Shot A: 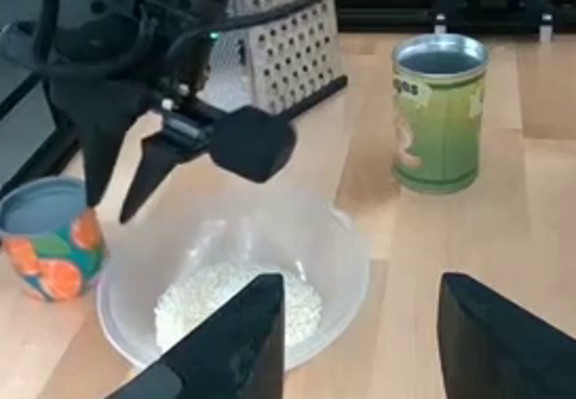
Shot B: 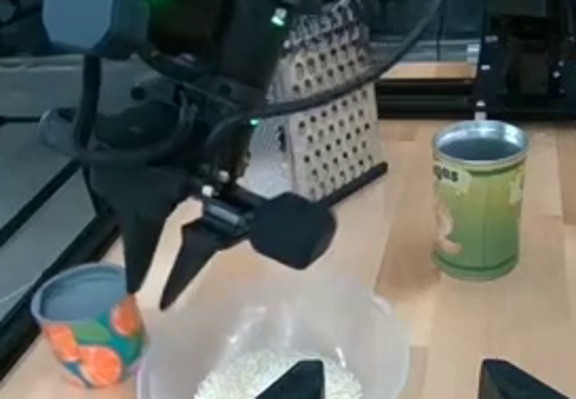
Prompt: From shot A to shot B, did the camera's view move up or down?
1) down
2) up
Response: 2) up

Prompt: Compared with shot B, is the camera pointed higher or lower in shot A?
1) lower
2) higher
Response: 1) lower

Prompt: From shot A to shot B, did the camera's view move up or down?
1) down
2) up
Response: 2) up

